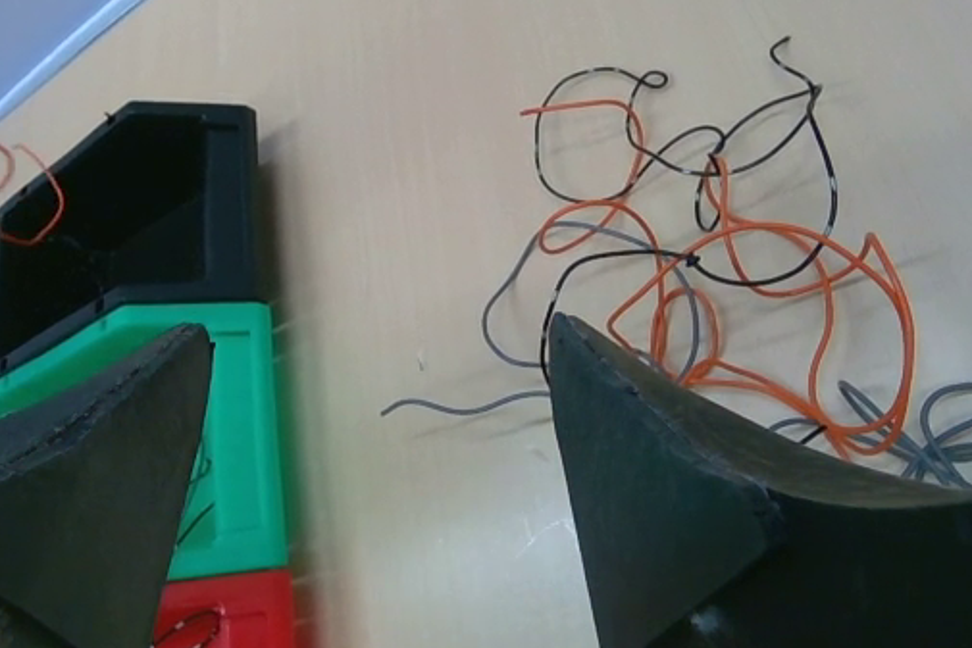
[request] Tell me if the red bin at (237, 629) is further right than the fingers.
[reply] No
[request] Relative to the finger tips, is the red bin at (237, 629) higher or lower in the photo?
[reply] Lower
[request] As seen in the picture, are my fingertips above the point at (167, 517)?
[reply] Yes
